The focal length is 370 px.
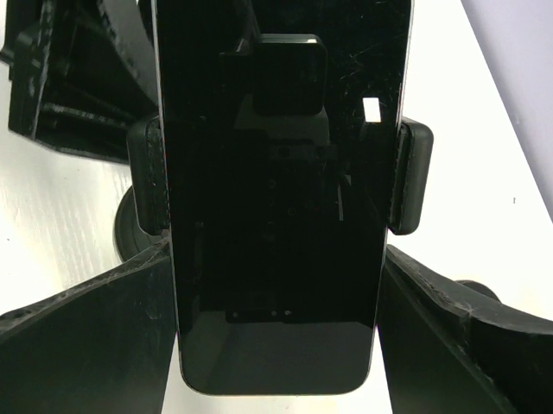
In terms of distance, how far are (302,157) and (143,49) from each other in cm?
8.0

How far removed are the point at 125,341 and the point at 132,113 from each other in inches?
4.07

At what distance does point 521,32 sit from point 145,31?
0.63 m

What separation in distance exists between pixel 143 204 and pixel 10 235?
21.6 centimetres

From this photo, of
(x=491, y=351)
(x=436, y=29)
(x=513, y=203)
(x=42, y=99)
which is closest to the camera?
(x=491, y=351)

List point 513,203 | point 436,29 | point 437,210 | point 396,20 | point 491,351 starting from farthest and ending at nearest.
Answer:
point 436,29
point 513,203
point 437,210
point 396,20
point 491,351

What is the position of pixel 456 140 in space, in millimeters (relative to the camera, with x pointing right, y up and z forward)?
(249, 92, 506)

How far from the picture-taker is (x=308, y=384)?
0.429 ft

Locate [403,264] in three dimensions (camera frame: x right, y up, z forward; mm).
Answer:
(39, -18, 114)

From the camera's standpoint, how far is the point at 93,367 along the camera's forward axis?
0.08 metres

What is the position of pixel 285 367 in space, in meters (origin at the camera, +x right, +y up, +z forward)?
(0.003, -0.056, 0.128)

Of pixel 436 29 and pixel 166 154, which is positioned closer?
pixel 166 154

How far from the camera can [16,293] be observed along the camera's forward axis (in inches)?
10.24

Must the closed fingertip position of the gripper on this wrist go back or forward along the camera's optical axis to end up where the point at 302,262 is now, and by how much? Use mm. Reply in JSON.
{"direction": "back", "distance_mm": 31}

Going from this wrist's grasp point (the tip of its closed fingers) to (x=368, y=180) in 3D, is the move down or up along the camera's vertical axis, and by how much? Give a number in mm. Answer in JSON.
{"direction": "up", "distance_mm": 25}

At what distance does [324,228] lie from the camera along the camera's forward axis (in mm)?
114

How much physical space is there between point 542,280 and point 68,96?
591mm

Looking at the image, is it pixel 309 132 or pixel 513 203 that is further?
pixel 513 203

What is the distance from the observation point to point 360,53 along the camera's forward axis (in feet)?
0.32

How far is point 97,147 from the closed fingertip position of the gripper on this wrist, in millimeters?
93

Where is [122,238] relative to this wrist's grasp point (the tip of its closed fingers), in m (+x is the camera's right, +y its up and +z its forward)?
(-0.122, -0.007, 0.145)

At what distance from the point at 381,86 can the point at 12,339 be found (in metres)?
0.10

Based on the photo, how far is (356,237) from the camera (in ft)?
0.38

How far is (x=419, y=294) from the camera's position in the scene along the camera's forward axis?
95 millimetres

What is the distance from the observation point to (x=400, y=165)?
0.363 ft

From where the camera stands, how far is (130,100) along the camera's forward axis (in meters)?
0.16

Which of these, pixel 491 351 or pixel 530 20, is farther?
pixel 530 20
